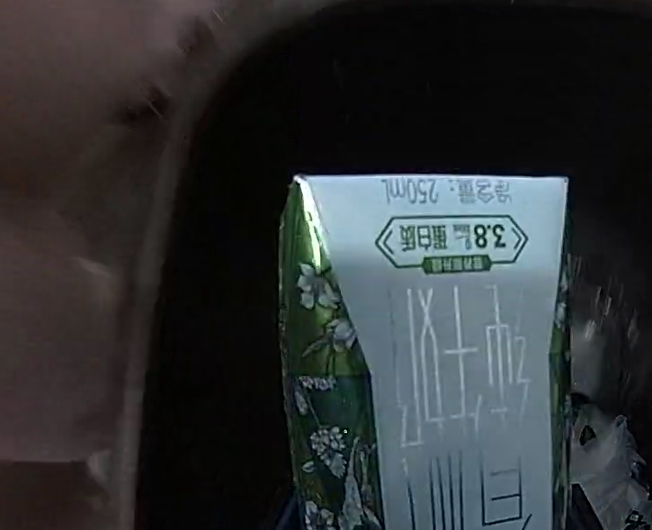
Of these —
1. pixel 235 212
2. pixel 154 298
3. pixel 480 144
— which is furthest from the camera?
pixel 480 144

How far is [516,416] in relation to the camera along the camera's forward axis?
0.07 meters

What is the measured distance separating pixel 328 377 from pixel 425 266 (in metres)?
0.02

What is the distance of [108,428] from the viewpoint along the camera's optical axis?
14.6 cm

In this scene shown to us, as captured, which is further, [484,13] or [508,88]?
[508,88]

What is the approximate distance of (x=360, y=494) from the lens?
7.5 cm

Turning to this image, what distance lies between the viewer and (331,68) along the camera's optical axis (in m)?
0.18

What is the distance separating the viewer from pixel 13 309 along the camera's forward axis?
11.4 centimetres

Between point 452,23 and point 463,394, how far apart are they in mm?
137

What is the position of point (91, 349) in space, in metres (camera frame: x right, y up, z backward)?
(-0.064, -0.020, -0.139)

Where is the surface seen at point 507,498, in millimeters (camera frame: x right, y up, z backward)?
(27, -34, -74)

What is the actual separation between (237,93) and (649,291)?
0.25 meters

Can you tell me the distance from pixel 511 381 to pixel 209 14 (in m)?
0.15

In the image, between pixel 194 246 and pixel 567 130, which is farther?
pixel 567 130

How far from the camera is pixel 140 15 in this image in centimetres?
14.8

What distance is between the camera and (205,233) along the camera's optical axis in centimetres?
17.0

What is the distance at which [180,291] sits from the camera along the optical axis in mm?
158
